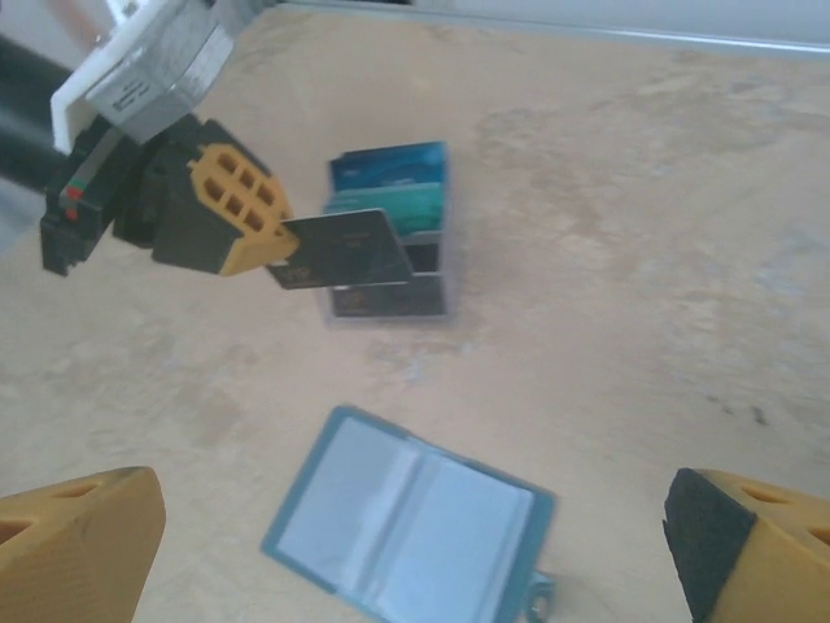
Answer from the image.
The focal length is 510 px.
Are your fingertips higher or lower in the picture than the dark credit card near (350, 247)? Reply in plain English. The fingertips are lower in the picture.
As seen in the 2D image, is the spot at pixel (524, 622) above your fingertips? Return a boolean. False.
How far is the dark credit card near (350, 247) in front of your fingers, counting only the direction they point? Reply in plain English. The remaining forward travel before the fingers are even with the dark credit card near (350, 247) is 184 mm.
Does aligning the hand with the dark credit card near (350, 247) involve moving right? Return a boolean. false
